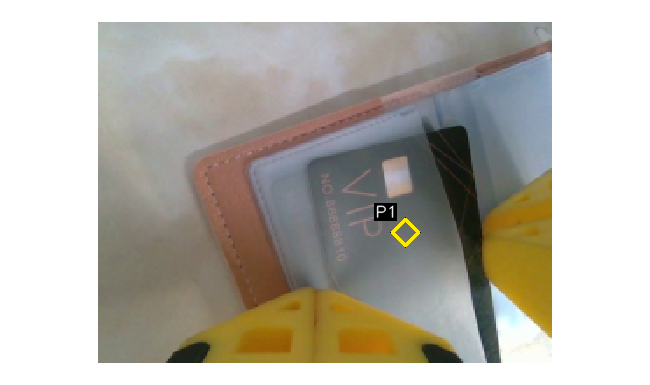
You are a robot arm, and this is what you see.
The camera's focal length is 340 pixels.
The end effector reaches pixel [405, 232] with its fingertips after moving 27 mm to the right, 13 mm up and 17 mm forward.
